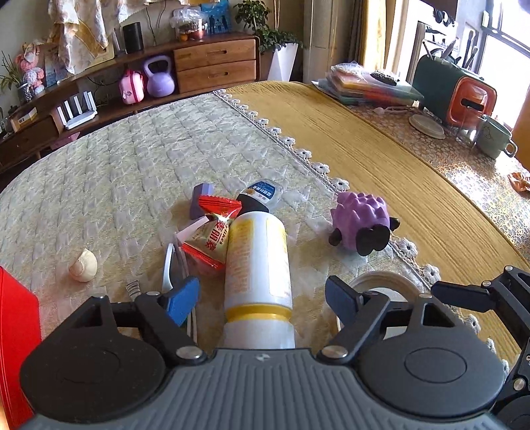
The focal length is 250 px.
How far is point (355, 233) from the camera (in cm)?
18.9
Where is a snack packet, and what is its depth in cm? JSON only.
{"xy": [207, 245], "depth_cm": 17.2}
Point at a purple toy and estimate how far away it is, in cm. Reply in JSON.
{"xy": [363, 226], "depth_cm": 18.6}
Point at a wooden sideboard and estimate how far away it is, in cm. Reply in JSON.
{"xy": [218, 62], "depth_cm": 125.3}
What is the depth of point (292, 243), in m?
0.221
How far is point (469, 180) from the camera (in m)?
0.298
